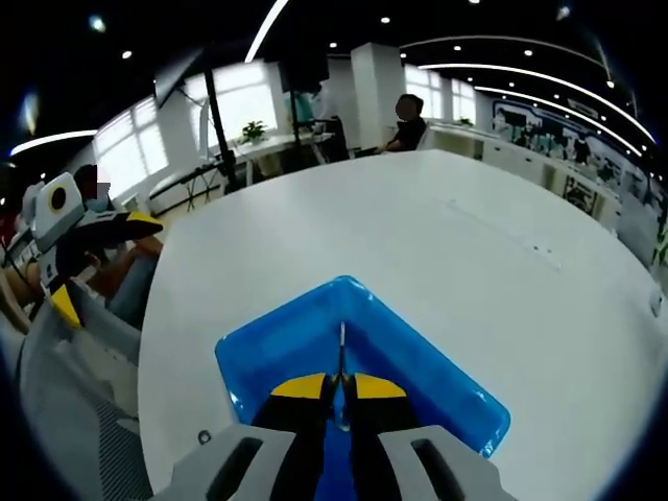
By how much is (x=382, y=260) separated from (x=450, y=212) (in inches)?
8.07

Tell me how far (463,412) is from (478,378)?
59 millimetres

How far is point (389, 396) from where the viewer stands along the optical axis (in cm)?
7.8

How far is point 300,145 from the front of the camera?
1.626m

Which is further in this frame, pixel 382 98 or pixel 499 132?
pixel 499 132

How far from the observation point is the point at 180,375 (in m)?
0.168

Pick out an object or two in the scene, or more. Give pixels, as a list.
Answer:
- windows [235, 90]

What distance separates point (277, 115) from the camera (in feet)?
10.843

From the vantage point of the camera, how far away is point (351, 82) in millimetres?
3312

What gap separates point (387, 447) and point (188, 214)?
720mm

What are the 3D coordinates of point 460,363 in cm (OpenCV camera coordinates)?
(10.9, 8.5, 15.9)

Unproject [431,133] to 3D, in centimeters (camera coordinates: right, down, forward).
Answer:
(122.5, -174.0, 227.7)

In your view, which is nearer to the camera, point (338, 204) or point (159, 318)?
point (159, 318)

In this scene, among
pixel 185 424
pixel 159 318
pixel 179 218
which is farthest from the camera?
pixel 179 218

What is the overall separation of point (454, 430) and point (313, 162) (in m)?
2.435

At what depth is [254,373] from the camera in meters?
0.159

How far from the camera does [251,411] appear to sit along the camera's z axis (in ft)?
0.353

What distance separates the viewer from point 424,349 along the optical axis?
4.91 inches
